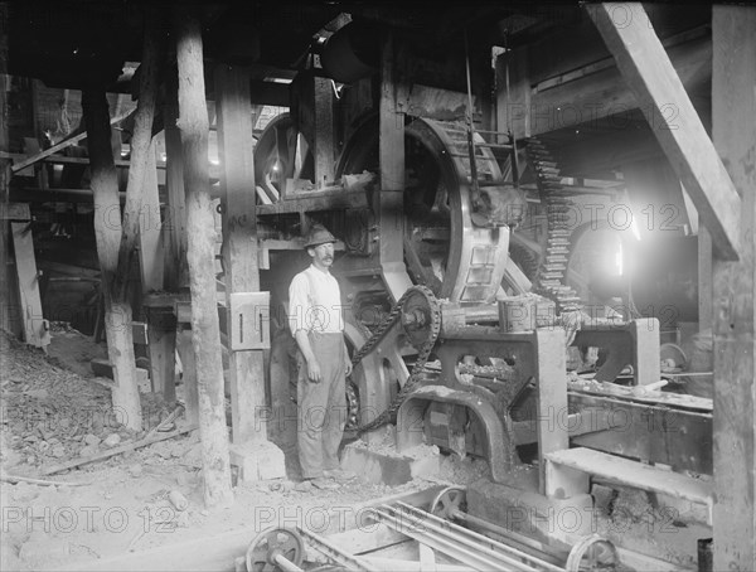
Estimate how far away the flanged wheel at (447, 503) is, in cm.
418.8
